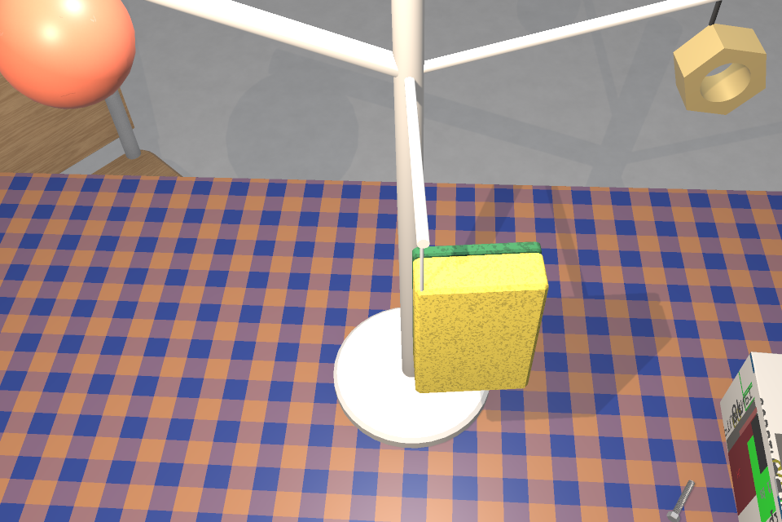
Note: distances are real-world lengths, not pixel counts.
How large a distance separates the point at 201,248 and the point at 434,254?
413 mm

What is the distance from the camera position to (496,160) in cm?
212.4

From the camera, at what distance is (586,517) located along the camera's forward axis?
1.876 feet

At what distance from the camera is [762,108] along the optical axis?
222.3 centimetres

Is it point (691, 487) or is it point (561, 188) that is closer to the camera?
point (691, 487)

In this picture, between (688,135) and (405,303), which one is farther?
(688,135)

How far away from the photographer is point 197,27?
8.308 ft

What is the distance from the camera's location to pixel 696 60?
1.274 ft

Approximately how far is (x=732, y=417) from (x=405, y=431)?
0.803ft

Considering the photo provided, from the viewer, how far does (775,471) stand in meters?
0.510

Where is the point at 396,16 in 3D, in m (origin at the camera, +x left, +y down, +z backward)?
(-0.002, -0.115, -0.375)

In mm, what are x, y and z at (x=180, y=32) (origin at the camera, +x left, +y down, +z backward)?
(667, -723, -2519)

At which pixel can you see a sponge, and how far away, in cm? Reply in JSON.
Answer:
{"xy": [476, 316], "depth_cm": 37.7}

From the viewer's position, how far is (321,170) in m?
2.117

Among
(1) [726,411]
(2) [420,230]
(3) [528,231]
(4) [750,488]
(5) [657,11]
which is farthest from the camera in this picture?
(3) [528,231]

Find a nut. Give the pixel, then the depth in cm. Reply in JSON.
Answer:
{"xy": [713, 55], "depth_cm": 38.1}

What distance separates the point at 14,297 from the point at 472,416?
419 millimetres

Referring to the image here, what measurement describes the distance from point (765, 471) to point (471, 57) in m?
0.342

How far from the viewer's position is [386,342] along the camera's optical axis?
652mm
